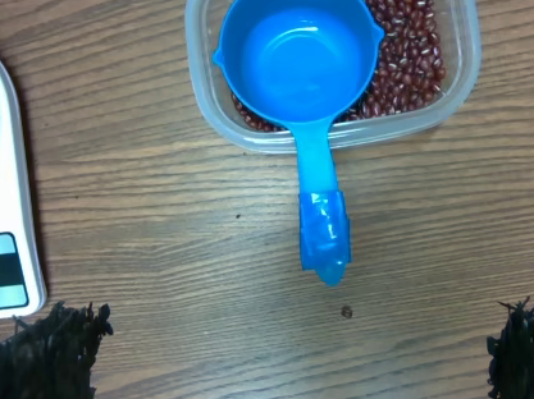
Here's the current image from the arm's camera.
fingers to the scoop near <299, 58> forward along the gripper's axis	8 in
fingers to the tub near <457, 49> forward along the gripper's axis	7 in
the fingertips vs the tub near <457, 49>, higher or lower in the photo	lower
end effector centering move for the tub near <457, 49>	right by 3 in, then up by 2 in
